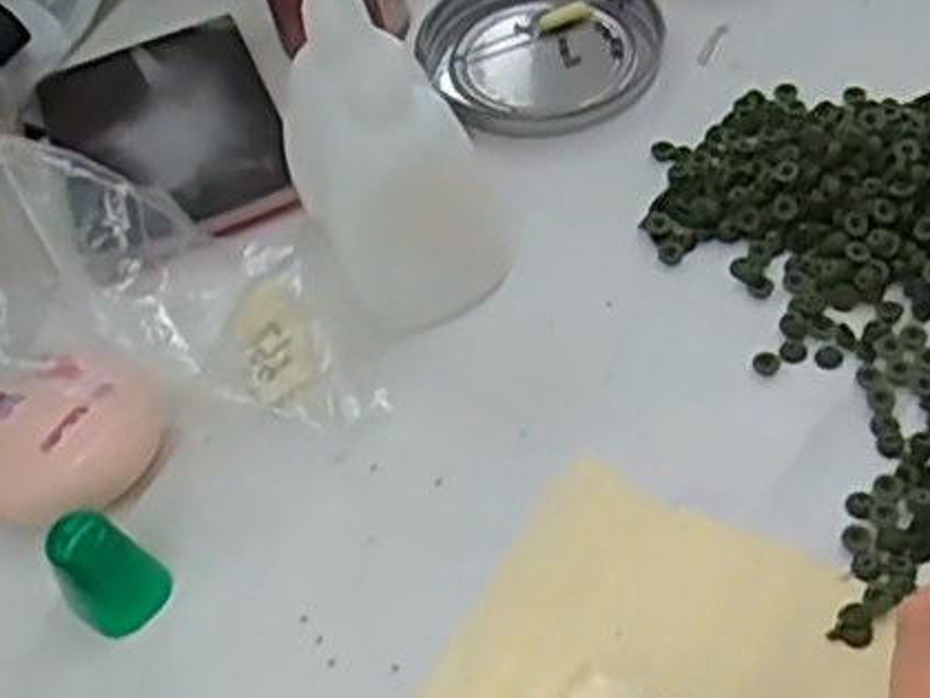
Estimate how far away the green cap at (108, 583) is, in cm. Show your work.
Edges: (48, 529), (155, 617)
Physical size ≈ 3.2 cm
Apparent size = √((155 - 48)² + (617 - 529)²) = 139 px
Focal length ≈ 1250 px
Distance = focal length · physical size / apparent size = 1250 · 3.2 / 139 = 28.8 cm
